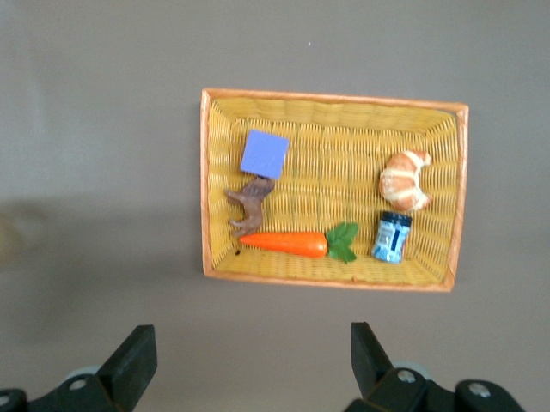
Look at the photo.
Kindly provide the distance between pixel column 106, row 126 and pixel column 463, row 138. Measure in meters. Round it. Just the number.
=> 0.57
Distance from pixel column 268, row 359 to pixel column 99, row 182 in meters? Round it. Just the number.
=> 0.43
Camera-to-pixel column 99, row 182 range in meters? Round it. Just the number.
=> 0.56
